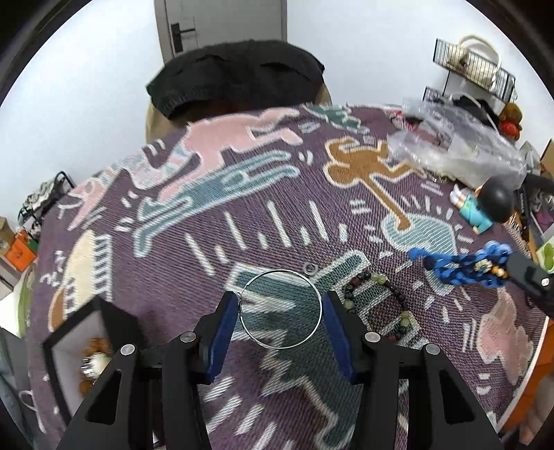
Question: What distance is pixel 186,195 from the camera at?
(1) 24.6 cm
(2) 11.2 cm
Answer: (1) 24.6 cm

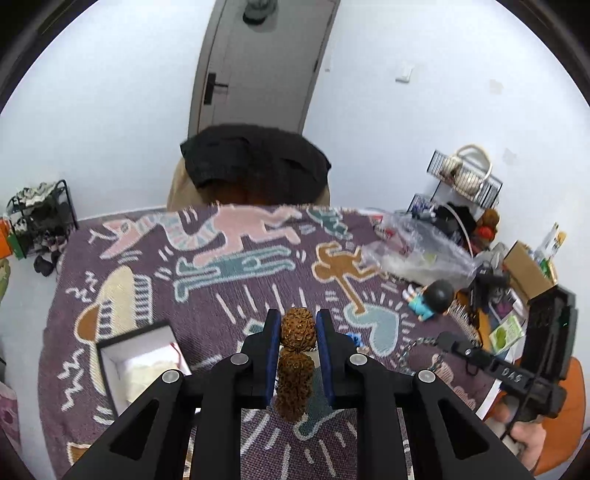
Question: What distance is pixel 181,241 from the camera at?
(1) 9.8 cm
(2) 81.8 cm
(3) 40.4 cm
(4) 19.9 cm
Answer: (3) 40.4 cm

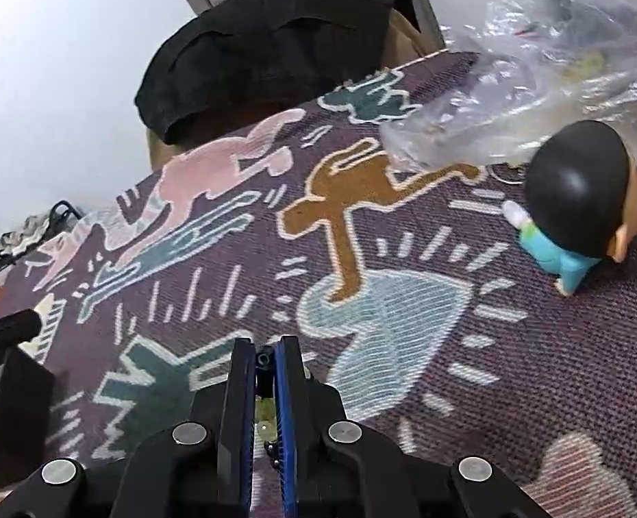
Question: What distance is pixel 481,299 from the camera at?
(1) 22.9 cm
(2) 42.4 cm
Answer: (1) 22.9 cm

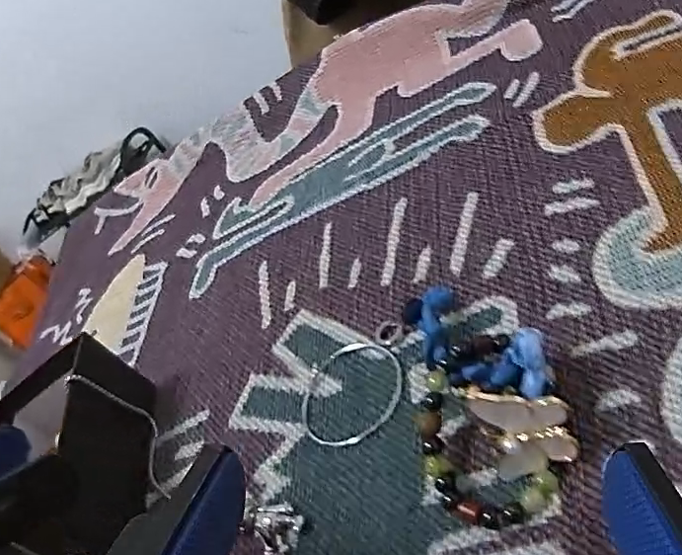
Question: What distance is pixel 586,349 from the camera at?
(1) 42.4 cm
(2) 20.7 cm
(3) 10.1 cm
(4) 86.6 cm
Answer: (2) 20.7 cm

